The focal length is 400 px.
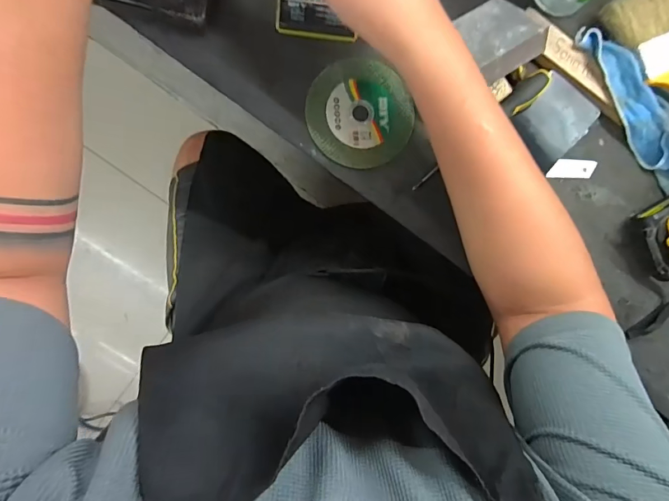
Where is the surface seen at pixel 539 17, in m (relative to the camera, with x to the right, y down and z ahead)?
(0.203, -0.230, 0.370)

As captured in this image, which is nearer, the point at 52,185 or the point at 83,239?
the point at 52,185

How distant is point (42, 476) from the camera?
0.669ft

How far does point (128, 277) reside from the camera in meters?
1.140

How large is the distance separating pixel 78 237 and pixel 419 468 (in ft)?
3.765

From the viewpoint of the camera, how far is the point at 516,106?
1.234 feet

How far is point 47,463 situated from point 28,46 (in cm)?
23.3

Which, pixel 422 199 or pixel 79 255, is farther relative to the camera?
pixel 79 255

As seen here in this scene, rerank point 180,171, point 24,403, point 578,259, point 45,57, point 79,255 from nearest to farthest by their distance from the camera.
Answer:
point 24,403, point 45,57, point 578,259, point 180,171, point 79,255

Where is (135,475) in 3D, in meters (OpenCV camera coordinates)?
(-0.100, 0.114, 0.215)

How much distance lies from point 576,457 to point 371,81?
1.150 feet

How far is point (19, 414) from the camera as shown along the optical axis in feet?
0.772

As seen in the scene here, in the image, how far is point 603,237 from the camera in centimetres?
39.9

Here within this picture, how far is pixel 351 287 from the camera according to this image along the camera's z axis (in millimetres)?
508

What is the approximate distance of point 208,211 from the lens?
1.919ft

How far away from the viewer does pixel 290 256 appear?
549 mm

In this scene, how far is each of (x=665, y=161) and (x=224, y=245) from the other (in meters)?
0.541

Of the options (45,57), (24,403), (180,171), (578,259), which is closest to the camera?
(24,403)

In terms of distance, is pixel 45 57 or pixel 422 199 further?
pixel 422 199

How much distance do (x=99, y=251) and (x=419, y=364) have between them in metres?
1.043

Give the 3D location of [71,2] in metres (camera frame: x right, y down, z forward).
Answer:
(-0.156, -0.149, 0.258)

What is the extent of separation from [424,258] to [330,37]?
326 millimetres

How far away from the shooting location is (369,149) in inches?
15.26
